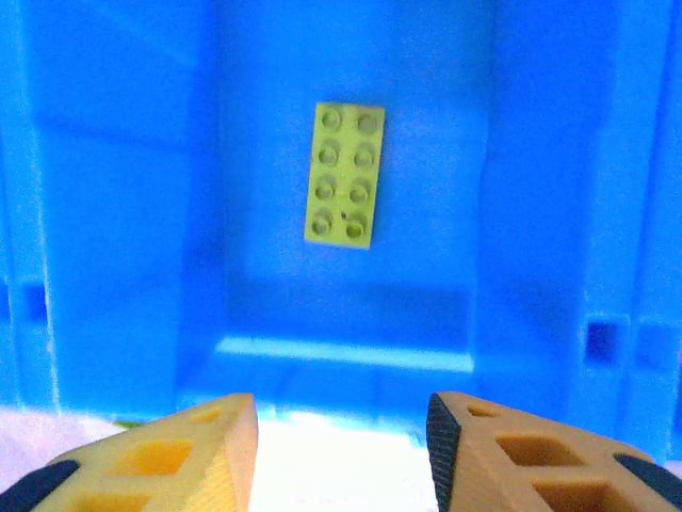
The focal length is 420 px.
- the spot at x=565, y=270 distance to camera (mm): 102
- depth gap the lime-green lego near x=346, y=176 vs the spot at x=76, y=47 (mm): 78
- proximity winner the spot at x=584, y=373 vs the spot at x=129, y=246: spot at x=584, y=373
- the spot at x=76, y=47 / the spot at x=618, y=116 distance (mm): 138
